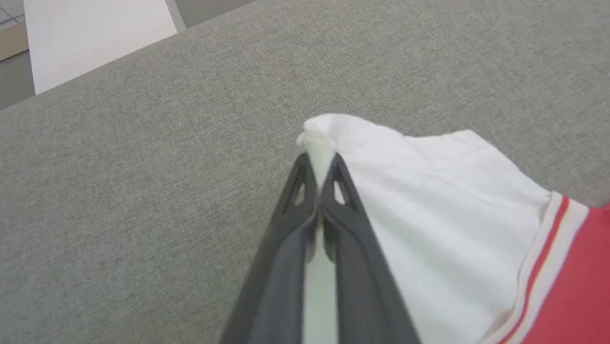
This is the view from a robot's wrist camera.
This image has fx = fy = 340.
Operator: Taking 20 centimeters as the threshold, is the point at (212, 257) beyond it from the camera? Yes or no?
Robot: No.
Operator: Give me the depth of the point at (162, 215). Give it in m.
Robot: 0.173 meters from the camera.
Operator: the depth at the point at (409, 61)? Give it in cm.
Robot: The camera is 19.3 centimeters from the point at (409, 61).
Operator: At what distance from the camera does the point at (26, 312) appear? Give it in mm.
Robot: About 163 millimeters.
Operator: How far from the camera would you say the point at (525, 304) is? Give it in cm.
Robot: It's 14.4 centimeters away.
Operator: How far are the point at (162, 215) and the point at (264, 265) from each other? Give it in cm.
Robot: Straight line: 12.2 centimeters.
